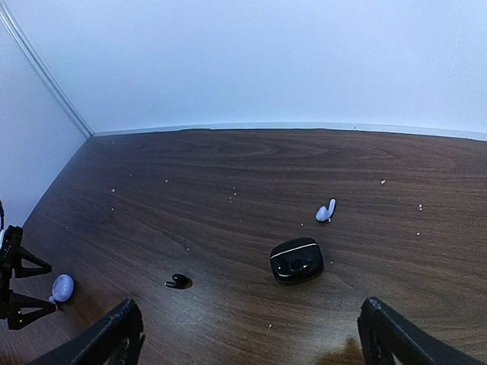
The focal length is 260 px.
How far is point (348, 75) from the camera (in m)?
0.336
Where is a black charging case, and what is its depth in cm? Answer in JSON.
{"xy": [297, 260], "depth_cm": 24.6}
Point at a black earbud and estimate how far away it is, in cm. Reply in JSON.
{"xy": [181, 281], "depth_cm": 28.7}
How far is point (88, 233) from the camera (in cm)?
41.4
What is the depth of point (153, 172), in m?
0.466
